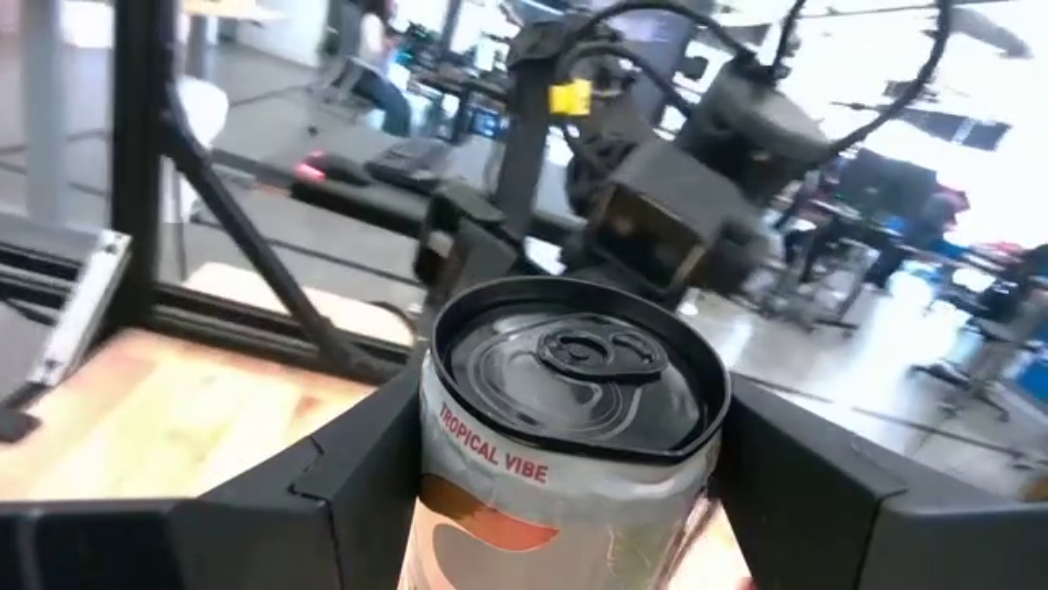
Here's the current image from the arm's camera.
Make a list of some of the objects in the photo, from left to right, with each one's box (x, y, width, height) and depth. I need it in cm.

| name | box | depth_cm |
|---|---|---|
| black computer monitor | [835, 149, 62, 62] | 413.3 |
| black computer monitor | [879, 161, 59, 59] | 394.3 |
| black office chair | [910, 290, 138, 131] | 369.7 |

